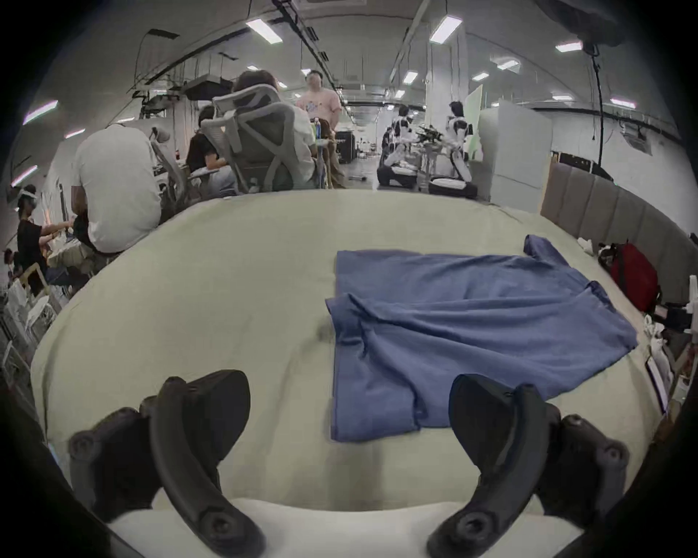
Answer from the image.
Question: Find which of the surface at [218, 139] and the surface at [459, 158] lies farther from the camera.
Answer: surface at [459, 158]

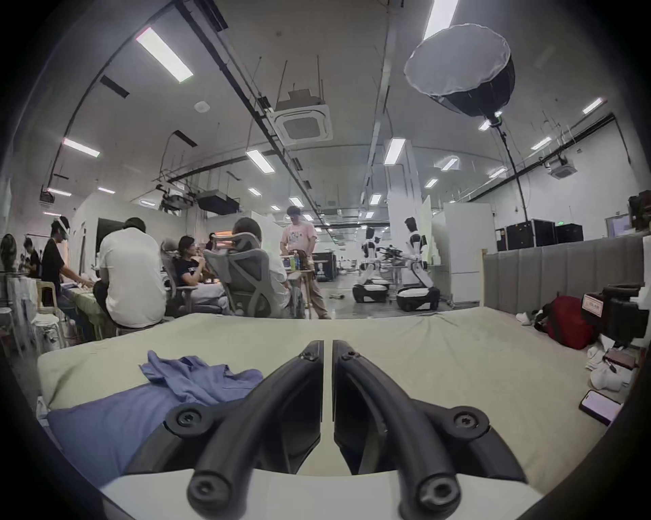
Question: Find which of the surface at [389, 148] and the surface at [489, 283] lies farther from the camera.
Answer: surface at [389, 148]

